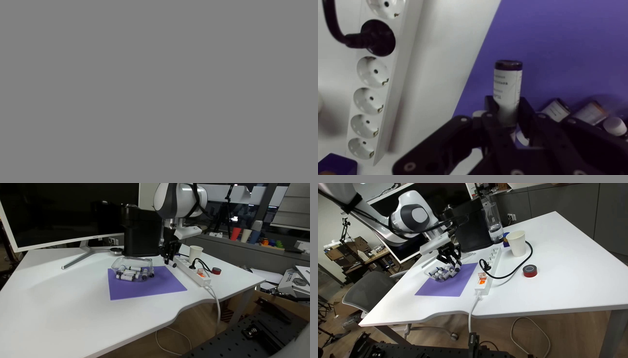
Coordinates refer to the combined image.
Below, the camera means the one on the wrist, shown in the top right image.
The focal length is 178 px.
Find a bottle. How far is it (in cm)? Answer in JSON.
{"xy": [507, 85], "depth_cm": 14.7}
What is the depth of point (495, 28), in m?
0.213
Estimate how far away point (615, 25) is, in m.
0.199
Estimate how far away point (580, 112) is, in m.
0.228
